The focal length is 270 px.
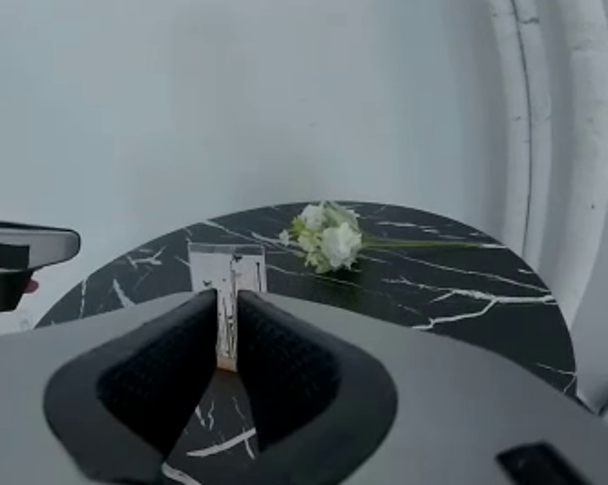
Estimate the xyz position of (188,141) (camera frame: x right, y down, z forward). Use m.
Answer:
(-0.299, -0.260, 0.645)

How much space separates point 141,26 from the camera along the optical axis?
0.479 meters

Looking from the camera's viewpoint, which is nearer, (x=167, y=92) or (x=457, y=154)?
(x=167, y=92)

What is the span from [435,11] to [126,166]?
1.013 metres

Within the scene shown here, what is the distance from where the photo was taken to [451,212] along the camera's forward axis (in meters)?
0.873

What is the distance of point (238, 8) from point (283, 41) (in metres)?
0.153

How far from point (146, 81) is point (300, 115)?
0.429 meters

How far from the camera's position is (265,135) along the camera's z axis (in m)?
0.685

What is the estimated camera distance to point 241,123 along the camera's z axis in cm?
65.8

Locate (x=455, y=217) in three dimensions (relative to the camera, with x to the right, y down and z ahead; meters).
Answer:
(0.487, -0.058, 0.883)

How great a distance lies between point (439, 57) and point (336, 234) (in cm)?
66.8

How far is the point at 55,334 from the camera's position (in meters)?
0.060

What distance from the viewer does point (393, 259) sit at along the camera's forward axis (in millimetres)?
470

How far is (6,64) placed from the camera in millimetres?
390

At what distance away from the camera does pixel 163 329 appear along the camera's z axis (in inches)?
3.10

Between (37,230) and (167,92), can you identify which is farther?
(167,92)

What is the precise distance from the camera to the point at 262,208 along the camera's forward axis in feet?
2.517

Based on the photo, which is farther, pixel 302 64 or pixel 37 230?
pixel 302 64

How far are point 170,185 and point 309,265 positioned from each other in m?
0.456

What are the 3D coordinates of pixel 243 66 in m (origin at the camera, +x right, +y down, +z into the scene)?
(-0.139, -0.446, 0.595)

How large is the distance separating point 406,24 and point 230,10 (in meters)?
0.499
